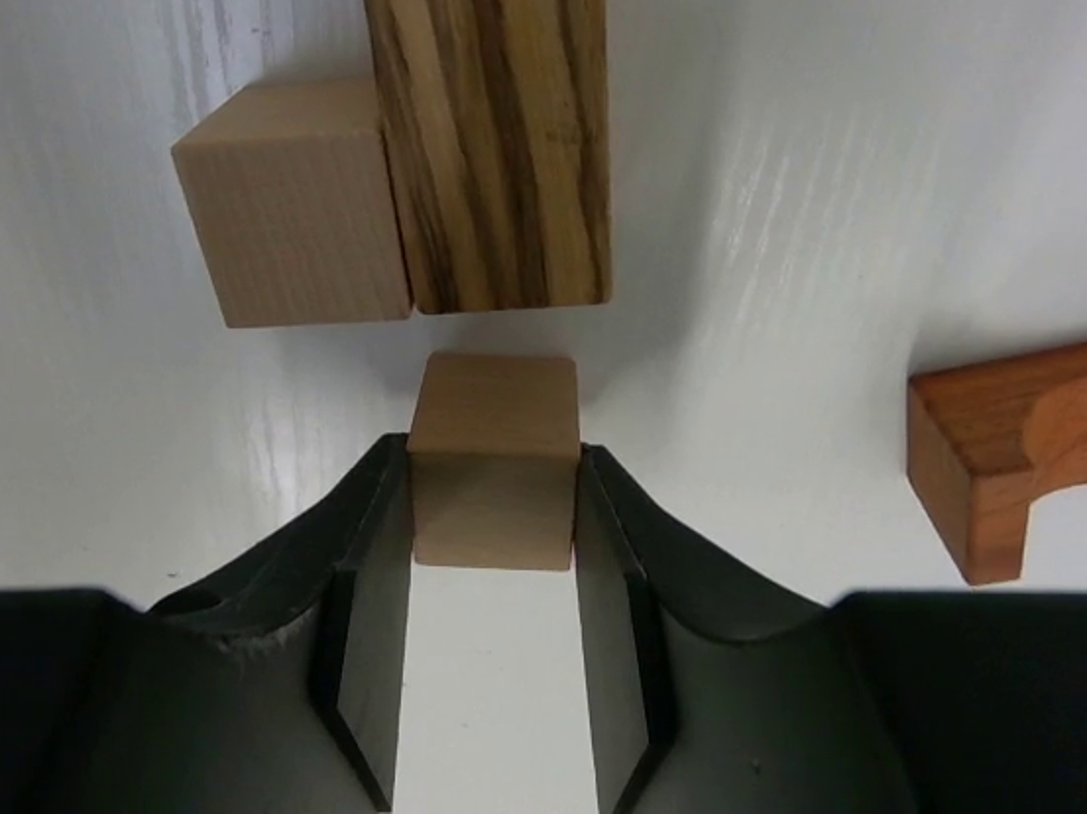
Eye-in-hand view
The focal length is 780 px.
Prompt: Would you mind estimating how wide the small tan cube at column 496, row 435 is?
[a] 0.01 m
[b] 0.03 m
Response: [b]

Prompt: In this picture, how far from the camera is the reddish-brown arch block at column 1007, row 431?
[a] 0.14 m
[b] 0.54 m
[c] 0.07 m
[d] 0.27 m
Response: [a]

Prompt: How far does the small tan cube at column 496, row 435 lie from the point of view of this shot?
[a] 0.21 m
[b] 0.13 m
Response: [b]

